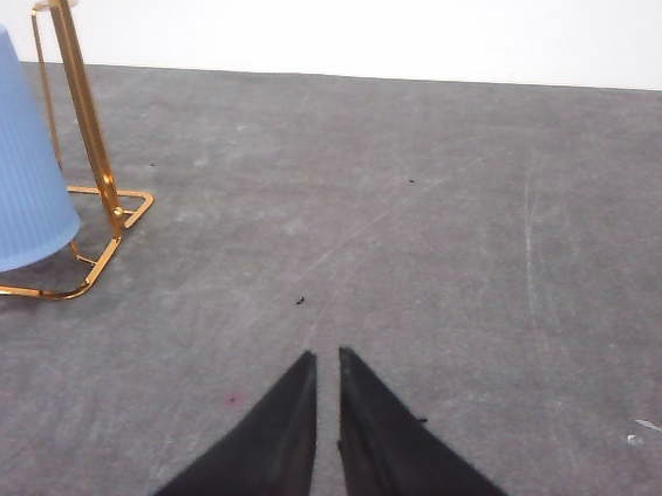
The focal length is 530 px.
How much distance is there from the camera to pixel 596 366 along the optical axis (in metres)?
0.279

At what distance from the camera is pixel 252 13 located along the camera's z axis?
2.160 feet

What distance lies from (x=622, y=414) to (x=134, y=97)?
0.564 meters

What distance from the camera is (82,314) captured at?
303 mm

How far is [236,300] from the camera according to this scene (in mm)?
316

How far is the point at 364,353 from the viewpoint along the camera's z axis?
0.282m

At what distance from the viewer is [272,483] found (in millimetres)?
72

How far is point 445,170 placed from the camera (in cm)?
46.7

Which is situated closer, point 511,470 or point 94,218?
point 511,470

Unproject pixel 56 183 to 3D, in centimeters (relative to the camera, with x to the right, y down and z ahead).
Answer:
(-14.7, -3.5, 28.5)

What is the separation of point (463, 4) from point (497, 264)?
1.350ft

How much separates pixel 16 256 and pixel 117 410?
0.094 metres

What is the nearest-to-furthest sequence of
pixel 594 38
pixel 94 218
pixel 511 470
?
pixel 511 470 < pixel 94 218 < pixel 594 38

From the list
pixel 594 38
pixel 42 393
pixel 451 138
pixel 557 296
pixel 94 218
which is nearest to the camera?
pixel 42 393

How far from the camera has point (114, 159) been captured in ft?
1.538

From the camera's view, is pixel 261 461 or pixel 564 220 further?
pixel 564 220

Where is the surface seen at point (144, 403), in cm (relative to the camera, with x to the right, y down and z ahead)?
(-8.8, 7.4, 25.3)

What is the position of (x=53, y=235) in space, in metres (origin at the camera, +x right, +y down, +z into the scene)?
(-0.147, -0.007, 0.281)

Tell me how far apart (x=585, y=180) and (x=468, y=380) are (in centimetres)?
26.8

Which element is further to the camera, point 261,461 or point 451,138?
point 451,138

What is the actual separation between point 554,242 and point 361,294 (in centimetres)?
15.1

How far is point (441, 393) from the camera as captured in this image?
0.262m

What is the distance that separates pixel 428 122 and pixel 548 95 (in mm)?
184
